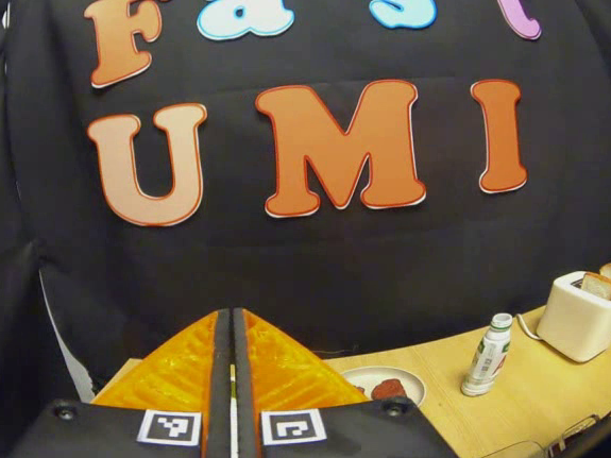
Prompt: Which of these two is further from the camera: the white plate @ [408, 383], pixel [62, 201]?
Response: Pixel [62, 201]

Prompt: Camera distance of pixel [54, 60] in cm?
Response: 69.6 centimeters

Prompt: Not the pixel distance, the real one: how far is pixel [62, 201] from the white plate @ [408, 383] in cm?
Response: 103.4 centimeters

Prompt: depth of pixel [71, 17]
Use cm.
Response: 64.5 centimeters

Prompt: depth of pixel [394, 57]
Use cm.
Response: 65.6 centimeters

